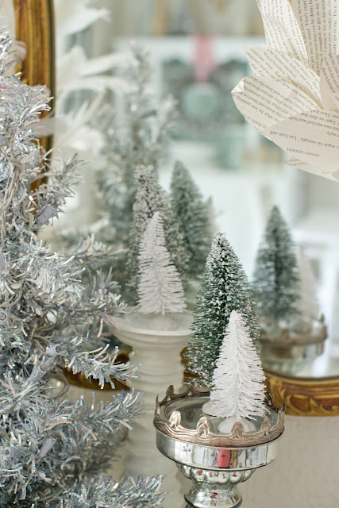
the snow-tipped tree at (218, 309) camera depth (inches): 34.0
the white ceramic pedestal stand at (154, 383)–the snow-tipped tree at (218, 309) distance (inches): 6.1
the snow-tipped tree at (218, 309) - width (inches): 2.3
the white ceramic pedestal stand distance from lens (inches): 38.4
